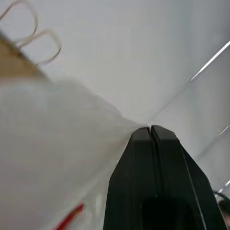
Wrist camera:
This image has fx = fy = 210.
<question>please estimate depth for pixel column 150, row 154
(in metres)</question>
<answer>approx. 0.066 m</answer>
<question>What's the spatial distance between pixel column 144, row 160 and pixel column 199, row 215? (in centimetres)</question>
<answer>approx. 2.1 cm</answer>
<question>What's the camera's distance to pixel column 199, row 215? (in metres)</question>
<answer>approx. 0.050 m</answer>
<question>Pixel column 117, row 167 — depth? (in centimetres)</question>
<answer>approx. 6.4 cm</answer>
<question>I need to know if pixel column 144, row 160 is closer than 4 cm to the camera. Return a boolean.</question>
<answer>false</answer>
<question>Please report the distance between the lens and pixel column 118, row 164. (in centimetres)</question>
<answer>approx. 6.5 cm</answer>
